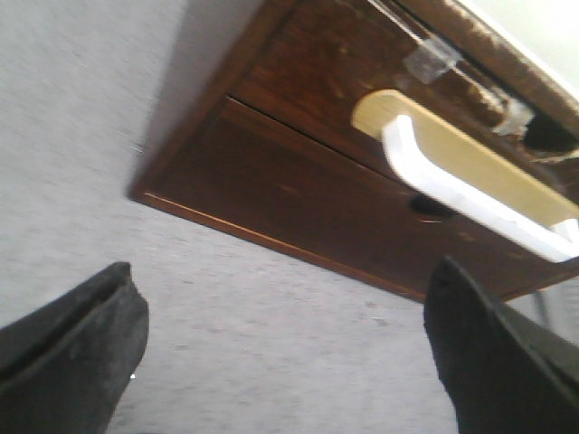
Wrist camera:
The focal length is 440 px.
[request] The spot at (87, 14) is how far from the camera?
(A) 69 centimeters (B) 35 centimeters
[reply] B
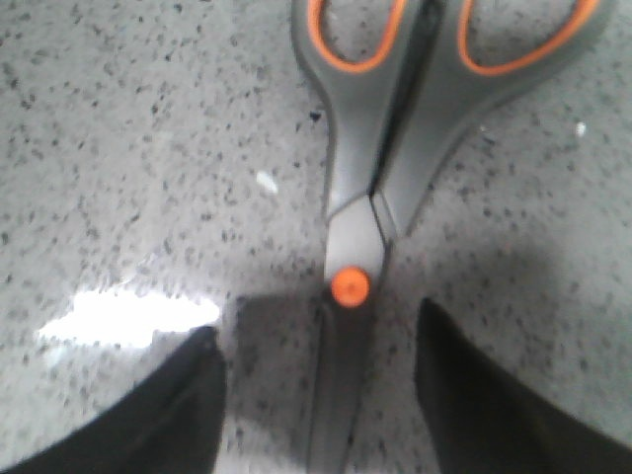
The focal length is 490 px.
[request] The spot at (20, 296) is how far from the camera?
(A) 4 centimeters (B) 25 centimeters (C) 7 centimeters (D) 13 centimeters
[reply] D
